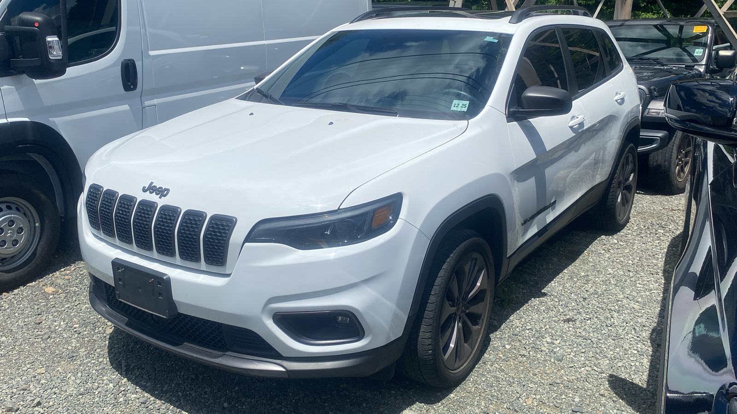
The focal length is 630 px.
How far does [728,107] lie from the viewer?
2275mm

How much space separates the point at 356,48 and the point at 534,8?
1156 mm

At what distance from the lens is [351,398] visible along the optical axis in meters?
2.94

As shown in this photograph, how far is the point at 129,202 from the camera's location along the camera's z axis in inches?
105

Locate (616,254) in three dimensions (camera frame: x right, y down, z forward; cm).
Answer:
(185, 35, 472)

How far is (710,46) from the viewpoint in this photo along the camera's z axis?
740 centimetres

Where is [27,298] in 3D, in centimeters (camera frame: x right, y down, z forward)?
(-211, 57, 392)

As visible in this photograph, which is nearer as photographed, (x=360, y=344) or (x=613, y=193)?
(x=360, y=344)

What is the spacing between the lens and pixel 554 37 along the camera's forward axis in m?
4.02

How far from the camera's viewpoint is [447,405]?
2906 millimetres

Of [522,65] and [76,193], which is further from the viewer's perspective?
[76,193]

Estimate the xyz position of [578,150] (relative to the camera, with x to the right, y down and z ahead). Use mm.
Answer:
(1294, -348, 3910)

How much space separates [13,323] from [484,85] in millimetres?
2960

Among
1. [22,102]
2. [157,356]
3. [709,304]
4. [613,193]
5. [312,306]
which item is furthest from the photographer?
[613,193]

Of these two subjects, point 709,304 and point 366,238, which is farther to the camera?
point 366,238

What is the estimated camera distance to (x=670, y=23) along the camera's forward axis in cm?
766

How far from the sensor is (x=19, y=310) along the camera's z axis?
3.79 meters

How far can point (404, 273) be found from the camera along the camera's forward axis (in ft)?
8.02

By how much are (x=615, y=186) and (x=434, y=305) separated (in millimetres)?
2670

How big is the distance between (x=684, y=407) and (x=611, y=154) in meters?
3.13

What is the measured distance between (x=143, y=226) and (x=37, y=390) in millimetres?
1109

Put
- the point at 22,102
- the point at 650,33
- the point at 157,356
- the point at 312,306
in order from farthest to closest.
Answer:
the point at 650,33, the point at 22,102, the point at 157,356, the point at 312,306

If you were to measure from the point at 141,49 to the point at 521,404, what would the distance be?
3.41m
